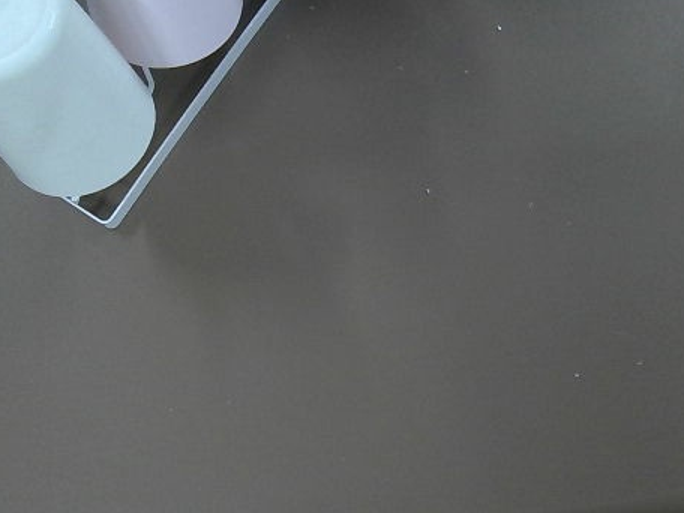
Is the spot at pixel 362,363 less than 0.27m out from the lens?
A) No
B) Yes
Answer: A)
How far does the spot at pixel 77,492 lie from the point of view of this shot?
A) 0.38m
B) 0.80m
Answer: A)
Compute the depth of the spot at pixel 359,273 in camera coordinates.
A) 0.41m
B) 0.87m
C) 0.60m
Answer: A)
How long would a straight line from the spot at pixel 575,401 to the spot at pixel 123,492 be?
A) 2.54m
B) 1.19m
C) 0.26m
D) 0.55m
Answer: C)
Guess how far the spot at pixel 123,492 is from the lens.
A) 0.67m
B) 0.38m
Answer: B)
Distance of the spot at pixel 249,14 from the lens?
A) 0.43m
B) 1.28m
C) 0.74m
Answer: A)
